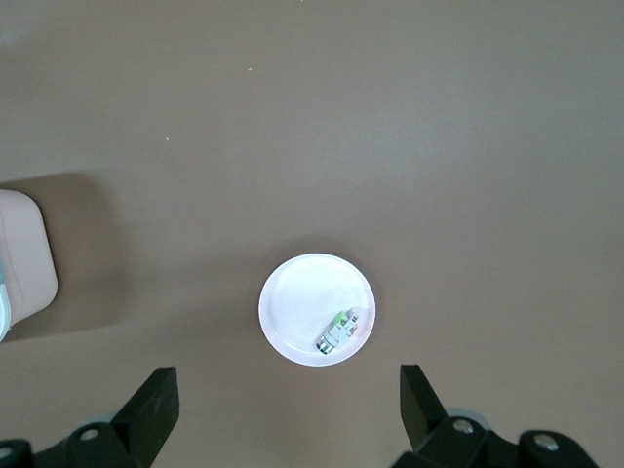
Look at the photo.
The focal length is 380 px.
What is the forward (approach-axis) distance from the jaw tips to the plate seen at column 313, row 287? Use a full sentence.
The along-axis distance from the fingertips to the plate seen at column 313, row 287 works out to 43.1 centimeters.
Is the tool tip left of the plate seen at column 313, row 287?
Yes
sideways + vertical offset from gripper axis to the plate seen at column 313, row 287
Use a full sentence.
In gripper coordinates, pointing the fingers straight at the plate seen at column 313, row 287 calls for a shift of 1.3 centimeters to the right and 7.3 centimeters down.
